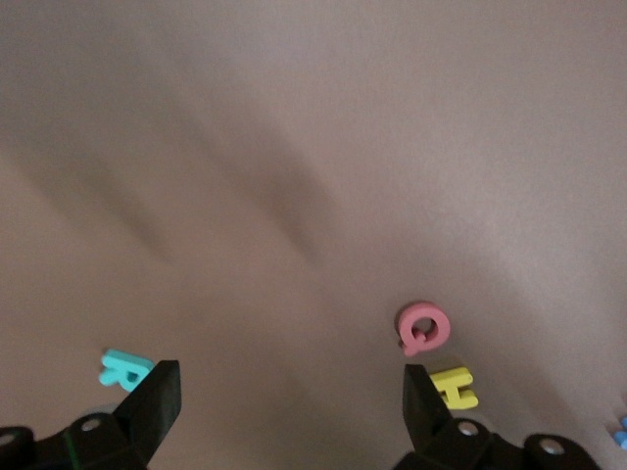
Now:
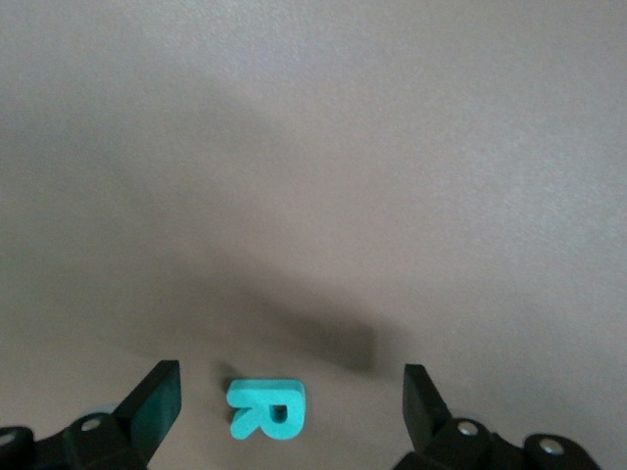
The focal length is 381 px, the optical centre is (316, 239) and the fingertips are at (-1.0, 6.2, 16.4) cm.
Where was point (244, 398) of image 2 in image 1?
[112, 362]
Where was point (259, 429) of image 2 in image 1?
[118, 382]
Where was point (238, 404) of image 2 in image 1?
[108, 365]
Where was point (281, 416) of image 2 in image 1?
[133, 378]
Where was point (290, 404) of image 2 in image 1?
[140, 373]
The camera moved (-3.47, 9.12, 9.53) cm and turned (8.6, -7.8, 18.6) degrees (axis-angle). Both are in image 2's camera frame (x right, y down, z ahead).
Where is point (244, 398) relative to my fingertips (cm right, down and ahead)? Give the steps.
Same point in image 1: (112, 362)
Lens distortion: small
Without the rotation = (112, 362) rotated by (-8.6, 7.8, -18.6) degrees = (220, 472)
Disparity in y = 472 - 398 = 74 px
Pixels from centre = 472 - 239 = 233 px
Depth = (focal length * move down - pixels from centre * move ahead) / disparity = (381 * 9.12 - 233 * 9.53) / 74 = (3474.72 - 2220.49) / 74 = 1254.23 / 74 = 16.9 cm
Right of the camera = (x - centre x) * depth / focal length = (244 - 316) * 16.9 / 381 = -3.2 cm
Down from the camera = (y - centre y) * depth / focal length = (398 - 239) * 16.9 / 381 = 7.1 cm
From the fingertips = (right, down, depth) - fingertips = (-3.2, 7.1, 16.9) - (-1.0, 6.2, 16.4) = (-2.2, 0.9, 0.5) cm
If I closed now, would that point be between the fingertips? maybe
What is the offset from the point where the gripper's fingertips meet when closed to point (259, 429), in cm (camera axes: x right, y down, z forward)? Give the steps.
Same point in image 1: (118, 382)
Lens distortion: small
Without the rotation = (118, 382) rotated by (-8.6, 7.8, -18.6) degrees = (231, 492)
Disparity in y = 492 - 429 = 63 px
Pixels from centre = 492 - 239 = 253 px
Depth = (focal length * move down - pixels from centre * move ahead) / disparity = (381 * 9.12 - 253 * 9.53) / 63 = (3474.72 - 2411.09) / 63 = 1063.63 / 63 = 16.9 cm
Right of the camera ≈ -2.6 cm
Down from the camera ≈ 8.6 cm
From the fingertips = (right, down, depth) - fingertips = (-2.6, 8.6, 16.9) - (-1.0, 6.2, 16.4) = (-1.6, 2.4, 0.5) cm
If I closed now, would that point be between the fingertips? no
